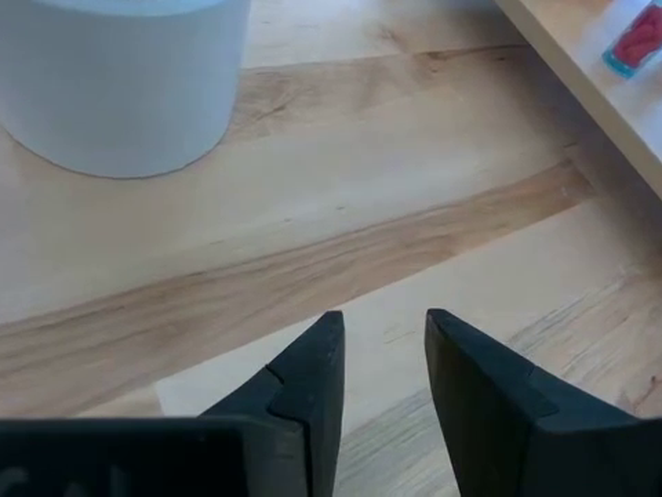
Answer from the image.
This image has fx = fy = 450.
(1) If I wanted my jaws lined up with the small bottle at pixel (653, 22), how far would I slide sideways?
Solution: Roughly 6.1 in to the right.
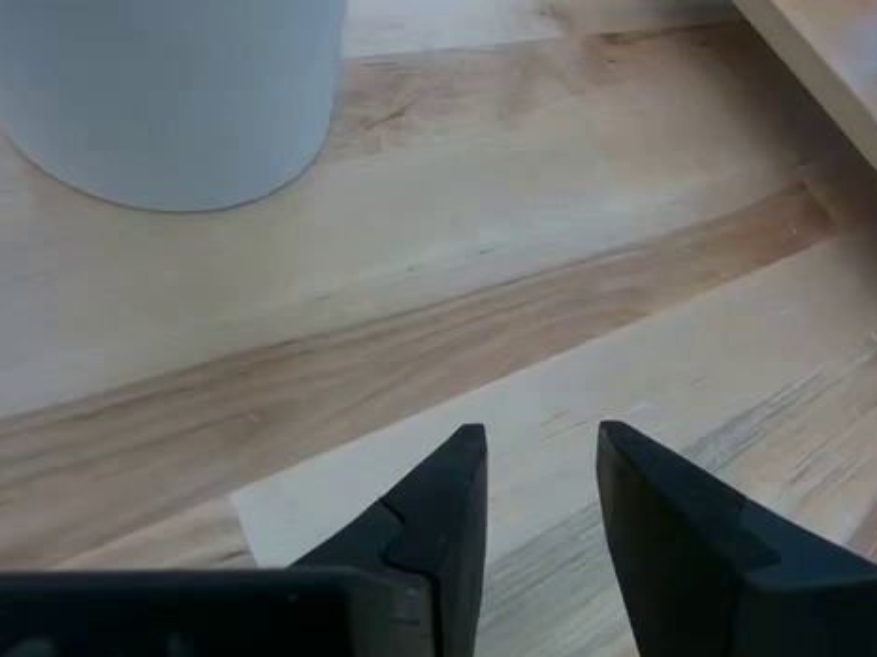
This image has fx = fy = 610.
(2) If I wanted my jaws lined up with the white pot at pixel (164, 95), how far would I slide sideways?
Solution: Roughly 3.1 in to the left.
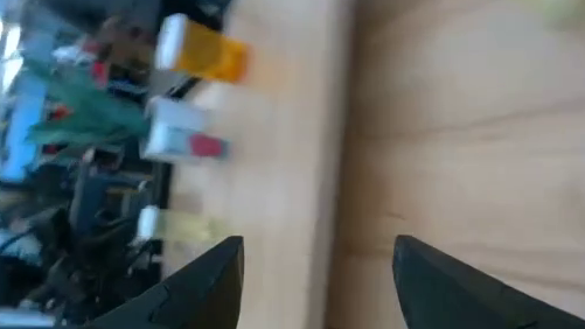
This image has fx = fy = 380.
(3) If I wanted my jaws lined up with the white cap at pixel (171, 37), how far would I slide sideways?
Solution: Roughly 4.4 in to the left.
